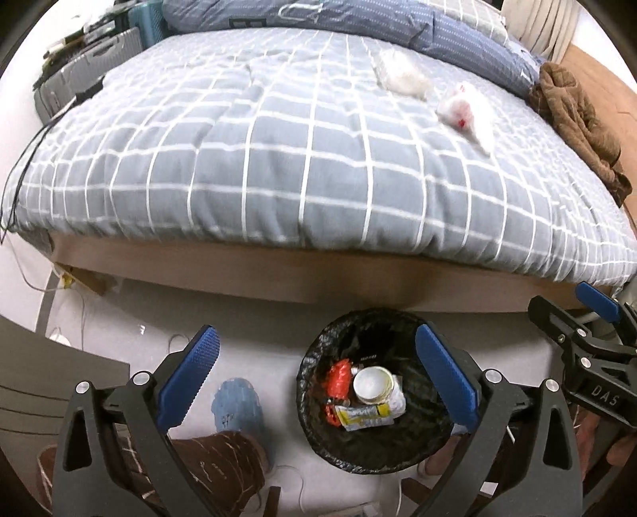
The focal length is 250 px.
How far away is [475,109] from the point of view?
0.180 meters

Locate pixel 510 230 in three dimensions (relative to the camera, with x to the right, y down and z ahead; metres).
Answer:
(0.190, -0.031, 0.184)

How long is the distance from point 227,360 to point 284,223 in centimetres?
51.5

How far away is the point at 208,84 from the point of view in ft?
0.733

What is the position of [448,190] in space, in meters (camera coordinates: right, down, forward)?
(0.112, -0.060, 0.180)

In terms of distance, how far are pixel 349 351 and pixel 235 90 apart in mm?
446

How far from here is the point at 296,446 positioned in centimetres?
47.8

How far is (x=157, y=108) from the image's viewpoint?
0.192 meters

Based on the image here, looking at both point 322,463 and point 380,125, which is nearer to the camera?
point 380,125

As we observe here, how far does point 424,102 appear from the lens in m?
0.254

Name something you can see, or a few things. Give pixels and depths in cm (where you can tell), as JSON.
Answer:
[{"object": "black-lined trash bin", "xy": [318, 437], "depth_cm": 29.7}, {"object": "red wrapper", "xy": [339, 377], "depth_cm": 47.1}, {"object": "white cup", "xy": [372, 381], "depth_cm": 43.2}, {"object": "yellow packet", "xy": [360, 416], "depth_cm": 43.5}, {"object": "brown garment", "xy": [573, 111]}, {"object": "grey checked duvet", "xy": [278, 158], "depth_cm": 17.3}]

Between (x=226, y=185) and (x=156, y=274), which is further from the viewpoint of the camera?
(x=156, y=274)

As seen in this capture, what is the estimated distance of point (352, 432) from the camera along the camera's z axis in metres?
0.439

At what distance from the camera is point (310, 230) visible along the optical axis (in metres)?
0.186

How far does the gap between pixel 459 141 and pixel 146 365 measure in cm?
82.3

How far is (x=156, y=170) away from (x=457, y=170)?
0.267 m

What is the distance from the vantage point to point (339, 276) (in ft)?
0.958

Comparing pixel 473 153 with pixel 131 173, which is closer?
pixel 131 173
